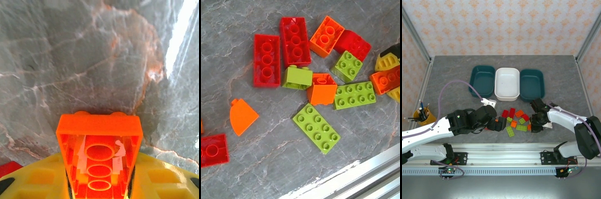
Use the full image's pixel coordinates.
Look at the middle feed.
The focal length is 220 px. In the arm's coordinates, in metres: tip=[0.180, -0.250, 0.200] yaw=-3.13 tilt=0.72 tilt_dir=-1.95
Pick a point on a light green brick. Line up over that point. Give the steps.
Light green brick: pixel (354, 95)
Going straight down, the gripper lands at: (255, 153)
Gap right in the image ≈ 0.133 m
Gap up in the image ≈ 0.074 m
Image right, in the arm's axes = (cos(yaw), sin(yaw)) = (cos(-3.13), sin(-3.13)) = (-1.000, -0.012)
Image up, in the arm's axes = (-sin(yaw), cos(yaw)) = (0.012, -1.000)
Move = gap right · image right + gap up · image up = 0.133 · (-1.000, -0.012) + 0.074 · (0.012, -1.000) = (-0.132, -0.076) m
Target = tip + move = (0.180, -0.250) + (-0.132, -0.076) = (0.048, -0.326) m
Length of the move = √((-0.132)² + (-0.076)²) = 0.152 m
Lined up already (within 0.02 m)? 0.152 ≥ 0.02, so no
